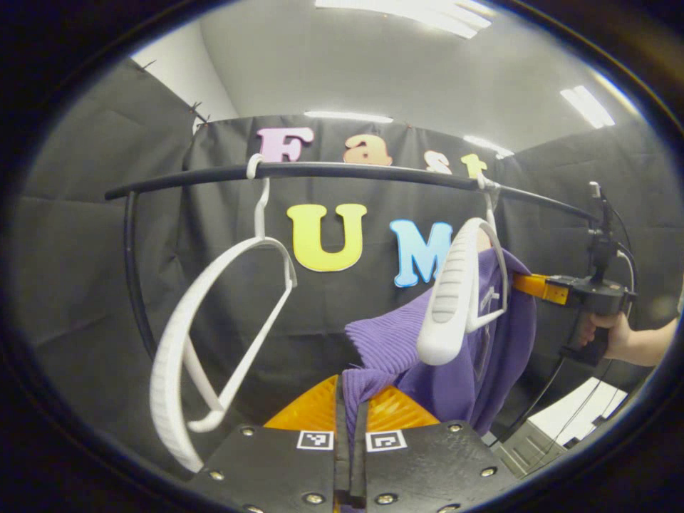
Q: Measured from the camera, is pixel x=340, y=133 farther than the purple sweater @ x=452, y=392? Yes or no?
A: yes
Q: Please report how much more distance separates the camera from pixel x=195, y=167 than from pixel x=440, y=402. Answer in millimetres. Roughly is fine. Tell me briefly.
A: Pixel x=195, y=167 is more remote from the camera than pixel x=440, y=402 by 709 millimetres.
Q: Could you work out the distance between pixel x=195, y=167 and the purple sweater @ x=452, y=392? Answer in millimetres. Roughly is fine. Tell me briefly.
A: The real-world distance between pixel x=195, y=167 and the purple sweater @ x=452, y=392 is approximately 1235 millimetres.
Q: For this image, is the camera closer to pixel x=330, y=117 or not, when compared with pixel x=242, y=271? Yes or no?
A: no
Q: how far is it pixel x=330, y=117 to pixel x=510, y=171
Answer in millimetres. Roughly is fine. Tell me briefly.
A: The real-world distance between pixel x=330, y=117 and pixel x=510, y=171 is approximately 1168 millimetres.
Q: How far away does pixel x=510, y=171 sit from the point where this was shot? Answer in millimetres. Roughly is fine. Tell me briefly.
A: The distance between the lens and pixel x=510, y=171 is 1075 millimetres.
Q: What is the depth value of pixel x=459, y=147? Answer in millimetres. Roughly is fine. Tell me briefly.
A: From the viewpoint of this photo, pixel x=459, y=147 is 1099 millimetres away.
